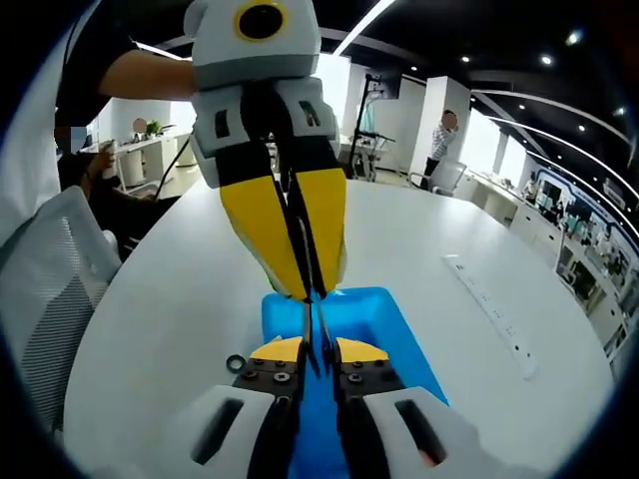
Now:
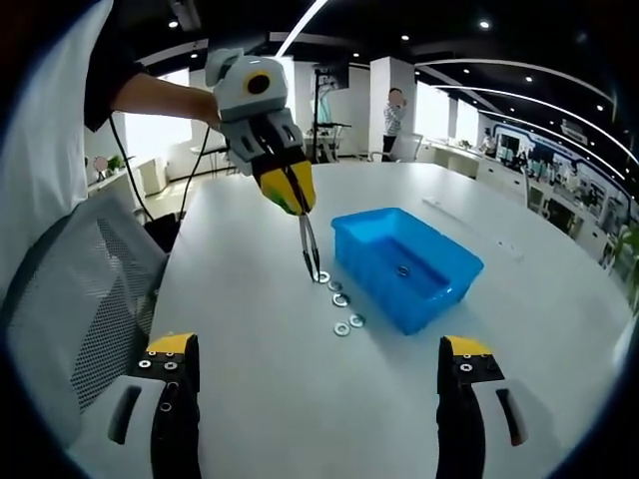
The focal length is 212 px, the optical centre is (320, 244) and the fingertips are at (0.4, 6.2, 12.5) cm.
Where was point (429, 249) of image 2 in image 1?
[400, 357]
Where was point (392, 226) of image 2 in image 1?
[373, 311]
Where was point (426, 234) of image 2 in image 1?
[403, 335]
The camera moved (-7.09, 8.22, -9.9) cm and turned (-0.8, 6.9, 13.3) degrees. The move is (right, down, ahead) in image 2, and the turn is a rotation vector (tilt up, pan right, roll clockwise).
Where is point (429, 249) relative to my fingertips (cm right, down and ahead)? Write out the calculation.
Match in image 1: (400, 357)
Lens distortion: too large to triangulate
Depth by eye ≈ 26.2 cm
Right of the camera ≈ 15.0 cm
Down from the camera ≈ 0.8 cm
From the fingertips = (right, down, depth) - fingertips = (15.0, 0.8, 26.2) - (0.4, 6.2, 12.5) = (14.6, -5.4, 13.7) cm
Would closing now pinch that exact spot? no
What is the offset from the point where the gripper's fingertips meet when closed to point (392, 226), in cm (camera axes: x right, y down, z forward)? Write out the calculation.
Match in image 1: (373, 311)
Lens distortion: small
Corrected for the turn = (373, 311) rotated by (0.8, -6.9, -13.3) degrees = (360, 295)
Shift in y = 295 - 226 = 69 px
Pixels from centre = 295 - 244 = 51 px
Depth = (focal length × move down - pixels from centre × move ahead) / shift = (212 × 8.22 - 51 × (-9.9)) / 69 = (1742.64 - (-504.9)) / 69 = 2247.54 / 69 = 32.6 cm
Right of the camera ≈ 11.6 cm
Down from the camera ≈ -2.9 cm
From the fingertips = (right, down, depth) - fingertips = (11.6, -2.9, 32.6) - (0.4, 6.2, 12.5) = (11.2, -9.1, 20.1) cm
Would closing now pinch that exact spot? no
